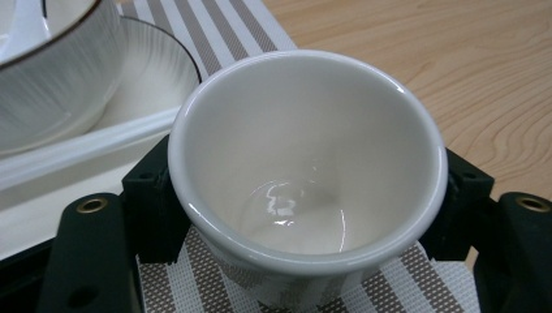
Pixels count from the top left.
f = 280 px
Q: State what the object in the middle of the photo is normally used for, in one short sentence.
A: It is normally used for holding a drink.
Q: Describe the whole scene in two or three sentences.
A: An empty white ceramic cup sits between the dark jaws of a gripper, above a striped grey and white mat on a light wooden surface. To the left are more pale dishes, including a bowl-like vessel with a dark rim, and a white tray-like object.
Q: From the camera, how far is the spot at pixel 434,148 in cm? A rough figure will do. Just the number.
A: 8
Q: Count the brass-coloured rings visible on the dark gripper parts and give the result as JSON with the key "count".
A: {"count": 2}
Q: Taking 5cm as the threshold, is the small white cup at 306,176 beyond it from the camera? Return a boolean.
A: True
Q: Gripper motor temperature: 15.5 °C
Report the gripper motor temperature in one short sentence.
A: The gripper motor temperature is 15.5 °C.
